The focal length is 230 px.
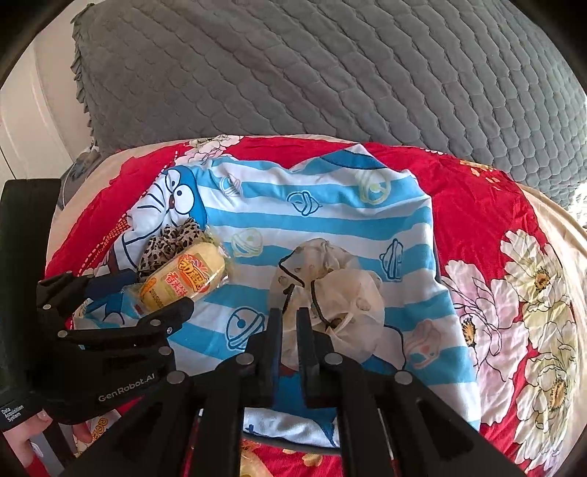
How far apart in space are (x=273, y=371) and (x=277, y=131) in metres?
0.446

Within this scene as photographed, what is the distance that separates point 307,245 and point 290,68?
35.0cm

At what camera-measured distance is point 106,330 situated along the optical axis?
0.088 metres

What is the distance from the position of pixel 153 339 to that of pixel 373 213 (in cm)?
20.5

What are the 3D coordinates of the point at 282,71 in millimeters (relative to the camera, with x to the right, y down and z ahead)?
(-17, -337, 308)

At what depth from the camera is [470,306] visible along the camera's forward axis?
0.156m

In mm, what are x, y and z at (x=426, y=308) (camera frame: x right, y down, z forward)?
(92, 36, 132)

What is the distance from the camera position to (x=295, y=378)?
14.9cm

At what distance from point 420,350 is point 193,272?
6.94 inches

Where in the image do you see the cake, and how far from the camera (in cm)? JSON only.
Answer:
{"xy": [183, 283], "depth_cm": 16.3}

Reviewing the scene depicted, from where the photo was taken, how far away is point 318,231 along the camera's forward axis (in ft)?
0.734

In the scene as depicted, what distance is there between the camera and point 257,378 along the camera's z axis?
6.9 cm

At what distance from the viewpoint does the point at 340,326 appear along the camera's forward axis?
13.5cm

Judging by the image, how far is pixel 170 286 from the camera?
0.518ft

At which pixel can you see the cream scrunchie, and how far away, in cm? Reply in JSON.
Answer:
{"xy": [330, 290], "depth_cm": 13.6}

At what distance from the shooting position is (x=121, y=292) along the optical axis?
18.9 centimetres

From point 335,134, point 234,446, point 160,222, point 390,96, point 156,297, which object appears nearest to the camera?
point 234,446

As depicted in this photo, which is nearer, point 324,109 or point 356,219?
point 356,219

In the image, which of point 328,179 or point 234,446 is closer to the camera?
point 234,446

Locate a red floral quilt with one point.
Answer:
(495, 228)
